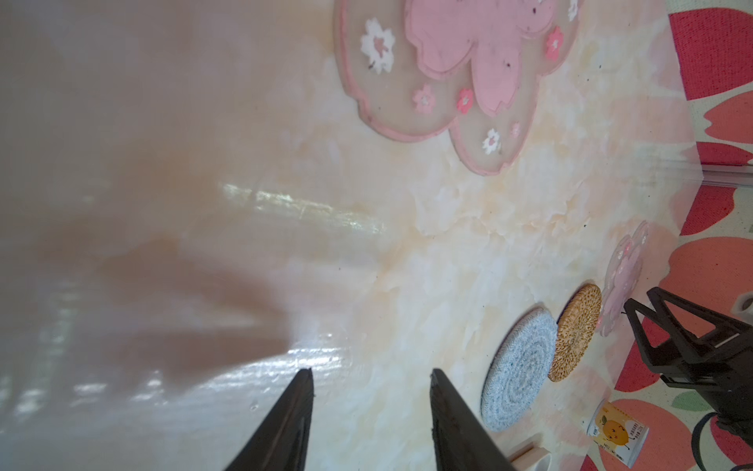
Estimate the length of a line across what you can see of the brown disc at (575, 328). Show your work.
Real span ≈ 10.8 cm
Edge pixels: (556, 381), (591, 284)
Apparent span = √((591 - 556)² + (381 - 284)²) = 103 px
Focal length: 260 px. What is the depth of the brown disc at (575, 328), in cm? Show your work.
Depth = focal length · real span / apparent span = 260 · 10.8 / 103 = 27.3 cm
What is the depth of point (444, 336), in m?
0.16
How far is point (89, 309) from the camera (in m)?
0.07
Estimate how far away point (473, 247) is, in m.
0.15
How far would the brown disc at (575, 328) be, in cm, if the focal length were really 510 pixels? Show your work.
Depth = focal length · real span / apparent span = 510 · 10.8 / 103 = 53.5 cm
